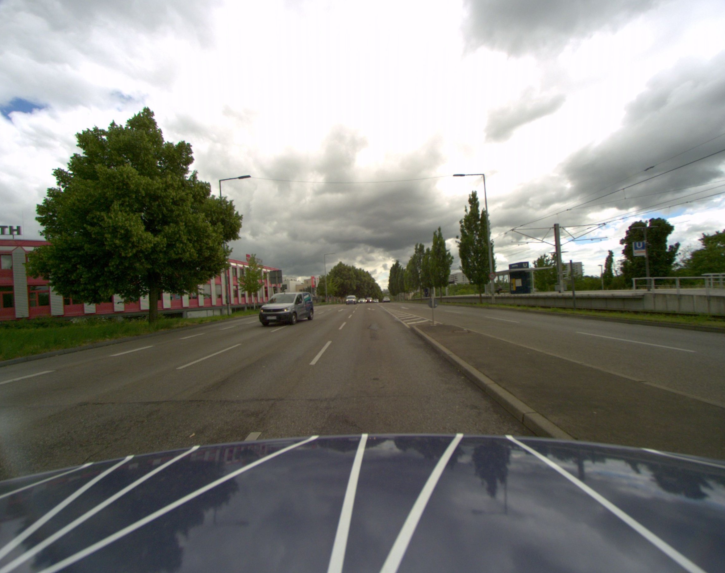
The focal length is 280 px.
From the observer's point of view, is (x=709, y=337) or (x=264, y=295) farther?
(x=264, y=295)

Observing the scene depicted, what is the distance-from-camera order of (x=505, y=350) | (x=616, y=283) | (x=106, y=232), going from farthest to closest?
(x=616, y=283), (x=106, y=232), (x=505, y=350)

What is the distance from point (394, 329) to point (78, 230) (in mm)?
15814

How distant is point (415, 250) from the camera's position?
4868 centimetres

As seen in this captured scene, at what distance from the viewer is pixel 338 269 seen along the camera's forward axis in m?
76.4

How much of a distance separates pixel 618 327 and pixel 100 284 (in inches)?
881

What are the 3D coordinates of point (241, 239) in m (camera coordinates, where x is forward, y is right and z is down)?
(18.91, -8.00, -3.10)

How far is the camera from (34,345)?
9.42 metres

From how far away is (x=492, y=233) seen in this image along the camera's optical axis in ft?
86.3

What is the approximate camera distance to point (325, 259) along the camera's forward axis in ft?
207

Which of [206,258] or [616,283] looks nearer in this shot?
[206,258]

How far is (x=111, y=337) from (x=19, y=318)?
23.9 m

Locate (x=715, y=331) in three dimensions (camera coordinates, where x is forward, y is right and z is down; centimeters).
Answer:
(825, 1060, 135)

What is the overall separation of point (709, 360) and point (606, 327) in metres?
5.20

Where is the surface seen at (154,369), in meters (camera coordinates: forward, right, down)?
(6.89, -5.09, 2.04)

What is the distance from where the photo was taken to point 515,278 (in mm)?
32299

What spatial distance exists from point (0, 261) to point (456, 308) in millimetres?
41681

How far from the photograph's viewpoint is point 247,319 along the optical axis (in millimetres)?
22208

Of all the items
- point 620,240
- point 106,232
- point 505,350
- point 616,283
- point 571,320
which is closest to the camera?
point 505,350

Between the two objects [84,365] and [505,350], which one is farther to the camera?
[84,365]

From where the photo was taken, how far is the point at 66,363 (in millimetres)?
8294

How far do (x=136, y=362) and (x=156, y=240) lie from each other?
321 inches

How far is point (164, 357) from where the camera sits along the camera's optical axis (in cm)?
814
